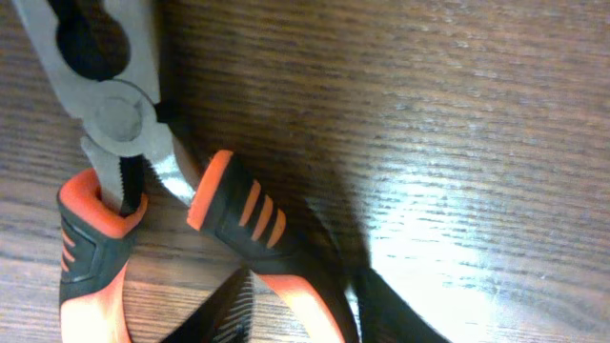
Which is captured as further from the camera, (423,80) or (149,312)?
(149,312)

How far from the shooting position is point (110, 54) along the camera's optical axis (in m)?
0.07

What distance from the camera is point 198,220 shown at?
0.216 ft

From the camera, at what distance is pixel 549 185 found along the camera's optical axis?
0.275ft

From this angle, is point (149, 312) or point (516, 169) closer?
point (516, 169)

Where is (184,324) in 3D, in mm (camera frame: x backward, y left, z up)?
(-61, 23, -31)

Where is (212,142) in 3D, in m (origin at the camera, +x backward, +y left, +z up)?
(-0.080, 0.023, 0.007)

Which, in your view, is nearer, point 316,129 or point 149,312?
point 316,129

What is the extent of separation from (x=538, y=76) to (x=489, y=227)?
4.2cm

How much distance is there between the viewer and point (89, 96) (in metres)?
0.07

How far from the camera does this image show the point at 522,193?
3.35 inches

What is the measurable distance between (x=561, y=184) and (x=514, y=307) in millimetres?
44

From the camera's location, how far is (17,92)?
0.08 m

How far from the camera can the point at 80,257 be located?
0.249ft

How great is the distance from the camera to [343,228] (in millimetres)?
90

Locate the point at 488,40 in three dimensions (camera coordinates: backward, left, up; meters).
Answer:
(-0.071, -0.043, 0.030)

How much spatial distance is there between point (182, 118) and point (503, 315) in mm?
116

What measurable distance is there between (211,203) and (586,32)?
92 millimetres

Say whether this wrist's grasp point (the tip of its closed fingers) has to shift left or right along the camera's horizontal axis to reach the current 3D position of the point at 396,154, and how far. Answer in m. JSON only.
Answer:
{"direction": "right", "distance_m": 0.025}

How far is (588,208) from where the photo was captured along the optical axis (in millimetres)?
86

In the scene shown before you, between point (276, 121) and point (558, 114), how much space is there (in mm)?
71

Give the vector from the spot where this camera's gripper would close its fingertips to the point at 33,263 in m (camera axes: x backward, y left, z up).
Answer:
(-0.001, 0.083, 0.006)

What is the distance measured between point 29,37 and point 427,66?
93 millimetres

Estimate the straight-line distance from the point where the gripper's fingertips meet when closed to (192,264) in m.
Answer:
0.03
